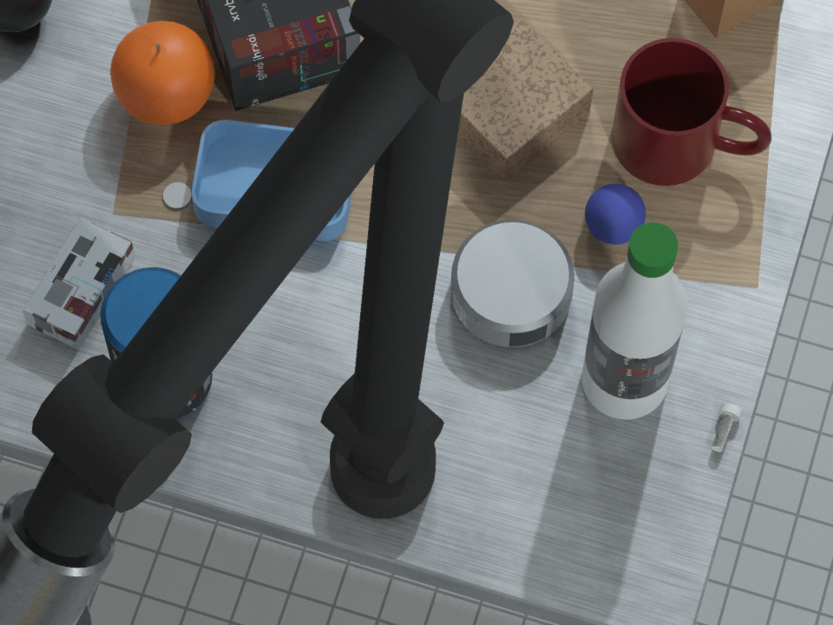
| the mug at (x=677, y=113) distance from viewpoint (feet) | 6.5 |
| camera range to the bottle at (x=636, y=327) (feet) | 5.8 |
| the coin at (x=177, y=195) to the mug at (x=677, y=113) straight line (feet) | 1.2 |
